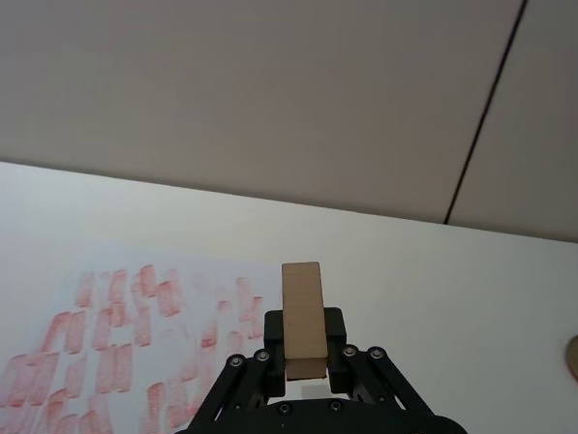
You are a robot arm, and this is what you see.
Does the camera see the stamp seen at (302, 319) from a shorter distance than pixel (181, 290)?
yes
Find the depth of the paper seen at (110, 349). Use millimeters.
Estimated at 308 mm.
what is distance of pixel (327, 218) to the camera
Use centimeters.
Estimated at 43.6 cm.
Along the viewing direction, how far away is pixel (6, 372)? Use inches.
The camera is 11.5 in from pixel (6, 372).
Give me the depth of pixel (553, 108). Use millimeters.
The camera is 332 mm from pixel (553, 108).
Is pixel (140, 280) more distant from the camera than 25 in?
no
